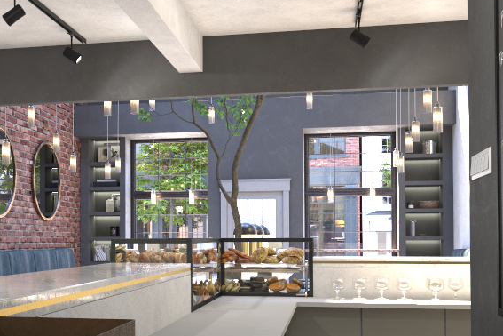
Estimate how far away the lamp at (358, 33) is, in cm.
587.7
